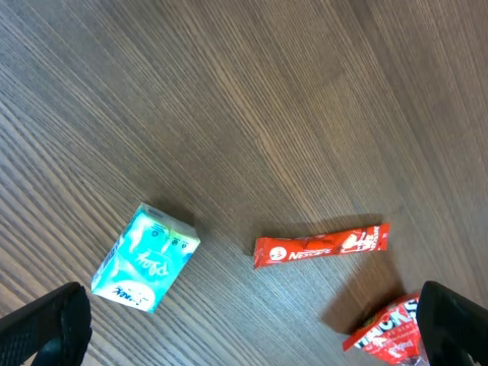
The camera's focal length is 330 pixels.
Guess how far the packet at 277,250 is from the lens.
around 11.8 inches

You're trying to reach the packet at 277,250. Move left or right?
right

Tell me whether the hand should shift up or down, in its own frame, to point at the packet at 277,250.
down

